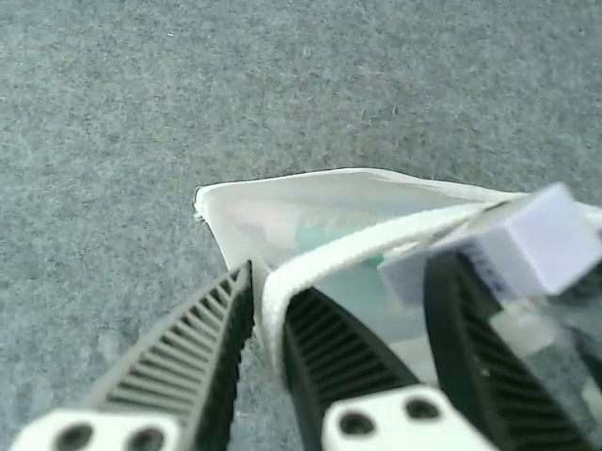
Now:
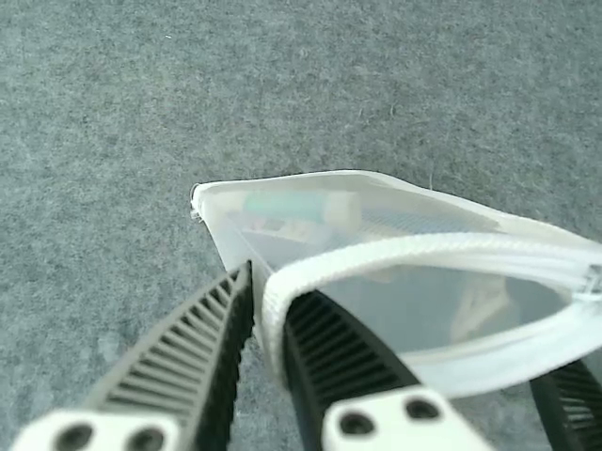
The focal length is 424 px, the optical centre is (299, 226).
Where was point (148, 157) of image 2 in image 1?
[149, 155]
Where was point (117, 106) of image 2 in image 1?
[118, 104]
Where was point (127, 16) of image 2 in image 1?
[129, 13]
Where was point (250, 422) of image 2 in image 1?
[250, 421]
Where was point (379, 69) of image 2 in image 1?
[382, 68]
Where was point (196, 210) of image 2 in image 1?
[199, 213]
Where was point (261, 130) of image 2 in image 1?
[263, 129]
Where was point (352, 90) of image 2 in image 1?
[354, 90]
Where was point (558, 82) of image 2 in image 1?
[561, 83]
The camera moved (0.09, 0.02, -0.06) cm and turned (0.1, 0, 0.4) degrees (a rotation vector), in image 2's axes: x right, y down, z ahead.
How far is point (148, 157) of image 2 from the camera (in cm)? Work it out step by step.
Match in image 1: (149, 155)
Lens distortion: small
With the camera's turn undone = (149, 155) rotated by (-0.1, 0, -0.4) degrees = (149, 157)
Parallax in x = 149 - 148 = 1 px, too small to triangulate
Depth by eye ~ 29.4 cm
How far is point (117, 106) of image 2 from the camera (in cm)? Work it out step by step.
Match in image 1: (118, 104)
Lens distortion: small
With the camera's turn undone = (118, 104) rotated by (-0.1, 0, -0.4) degrees = (117, 106)
Parallax in x = 117 - 117 = 0 px, too small to triangulate
Depth by eye ~ 29.9 cm
